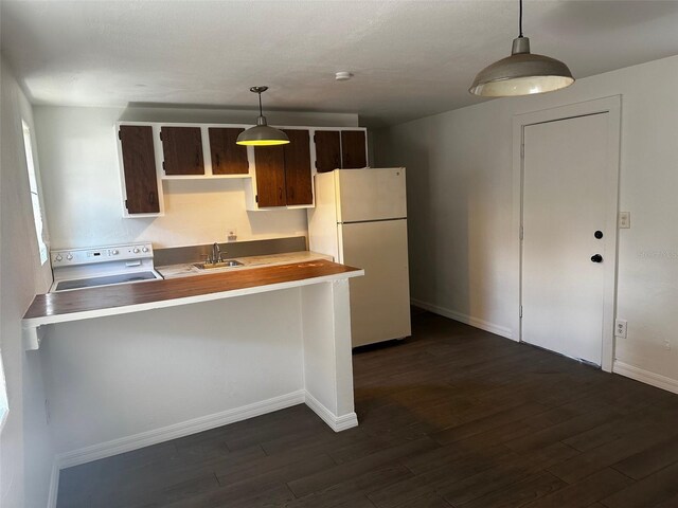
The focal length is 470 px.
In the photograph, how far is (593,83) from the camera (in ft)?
11.4

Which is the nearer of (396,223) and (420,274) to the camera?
(396,223)

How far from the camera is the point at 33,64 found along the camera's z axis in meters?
2.60

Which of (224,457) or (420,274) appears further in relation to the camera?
(420,274)

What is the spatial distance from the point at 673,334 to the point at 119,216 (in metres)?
4.29

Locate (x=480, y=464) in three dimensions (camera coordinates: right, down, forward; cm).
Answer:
(76, 113, 254)

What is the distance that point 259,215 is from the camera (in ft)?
15.1

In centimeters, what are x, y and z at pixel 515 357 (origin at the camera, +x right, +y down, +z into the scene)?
(150, 88, 401)

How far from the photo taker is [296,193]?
4.38 metres

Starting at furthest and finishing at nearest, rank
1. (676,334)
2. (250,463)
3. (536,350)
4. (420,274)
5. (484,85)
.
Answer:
(420,274) → (536,350) → (676,334) → (250,463) → (484,85)

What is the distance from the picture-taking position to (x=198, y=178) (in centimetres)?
404

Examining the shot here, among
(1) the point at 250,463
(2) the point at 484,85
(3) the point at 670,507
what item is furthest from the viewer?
(1) the point at 250,463

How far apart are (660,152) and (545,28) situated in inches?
56.2

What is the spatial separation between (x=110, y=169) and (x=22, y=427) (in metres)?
2.59

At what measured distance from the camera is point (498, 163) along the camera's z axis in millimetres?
4367

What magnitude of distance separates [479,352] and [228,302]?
91.4 inches

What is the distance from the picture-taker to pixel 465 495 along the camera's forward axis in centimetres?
229

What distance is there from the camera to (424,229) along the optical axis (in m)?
5.48

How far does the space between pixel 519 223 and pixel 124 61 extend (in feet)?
10.9

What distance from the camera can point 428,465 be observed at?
255cm

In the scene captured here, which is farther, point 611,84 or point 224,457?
point 611,84

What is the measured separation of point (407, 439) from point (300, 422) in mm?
702

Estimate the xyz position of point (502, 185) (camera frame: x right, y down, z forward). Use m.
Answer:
(1.51, -0.63, 4.35)
